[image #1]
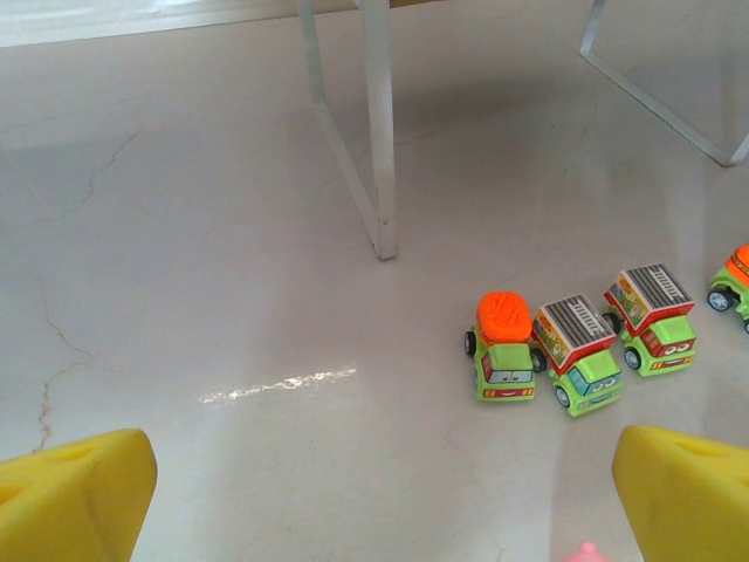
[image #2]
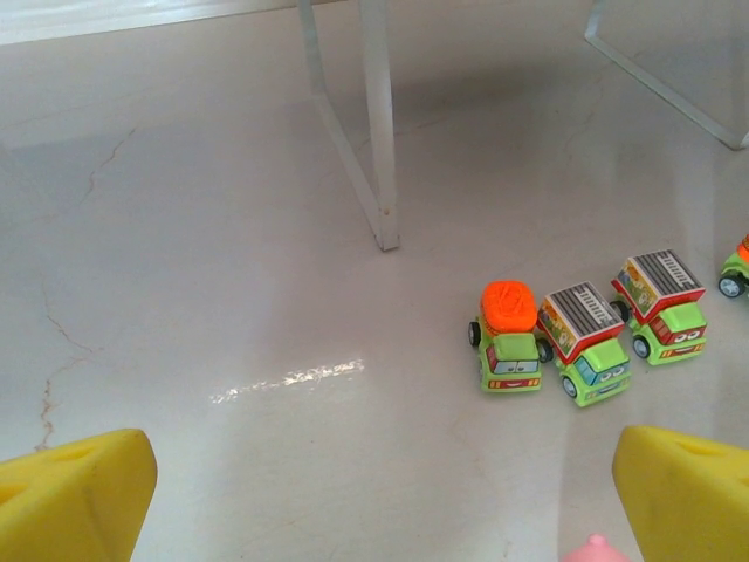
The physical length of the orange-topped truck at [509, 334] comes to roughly 55 mm.
